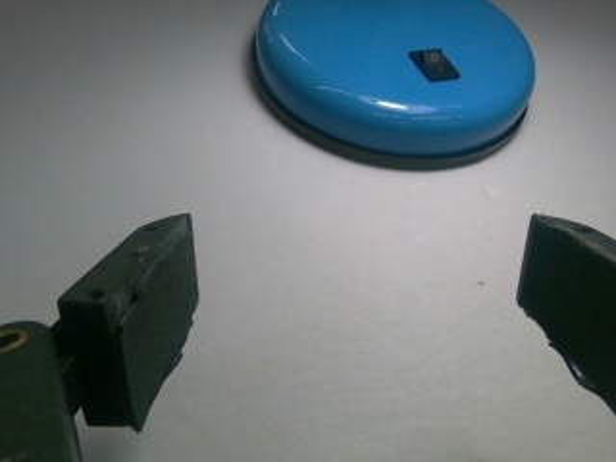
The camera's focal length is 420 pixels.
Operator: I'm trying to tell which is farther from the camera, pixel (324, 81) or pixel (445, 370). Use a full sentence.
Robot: Between pixel (324, 81) and pixel (445, 370), the more distant from the lens is pixel (324, 81).
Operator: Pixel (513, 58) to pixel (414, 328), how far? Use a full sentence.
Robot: Measured in 3D, the distance from pixel (513, 58) to pixel (414, 328) is 6 inches.
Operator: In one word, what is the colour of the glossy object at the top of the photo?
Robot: Blue
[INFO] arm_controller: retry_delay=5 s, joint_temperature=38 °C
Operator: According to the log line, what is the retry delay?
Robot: The retry delay is 5 s.
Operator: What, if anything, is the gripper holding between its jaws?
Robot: Nothing at all
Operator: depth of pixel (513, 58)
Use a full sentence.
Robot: Looking through the camera, pixel (513, 58) is about 8 inches away.
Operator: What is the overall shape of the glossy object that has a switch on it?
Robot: Round, like a disc
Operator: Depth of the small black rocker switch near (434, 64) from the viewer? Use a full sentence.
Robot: The small black rocker switch near (434, 64) has a depth from the camera of 7 inches.
